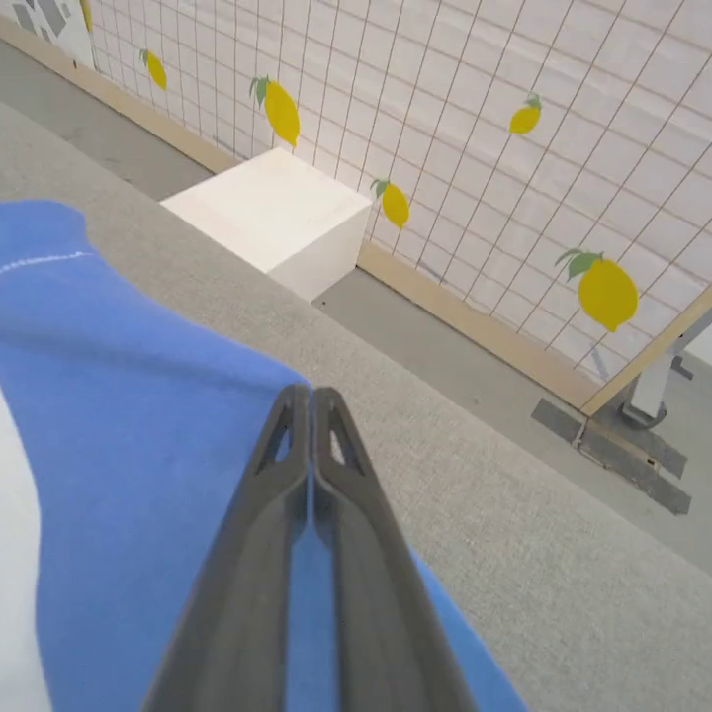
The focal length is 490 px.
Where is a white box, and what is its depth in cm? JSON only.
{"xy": [276, 219], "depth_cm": 74.8}
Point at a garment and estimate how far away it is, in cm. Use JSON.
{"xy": [124, 414], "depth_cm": 18.4}
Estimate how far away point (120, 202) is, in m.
0.395
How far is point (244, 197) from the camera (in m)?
0.777
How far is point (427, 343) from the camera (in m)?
0.828
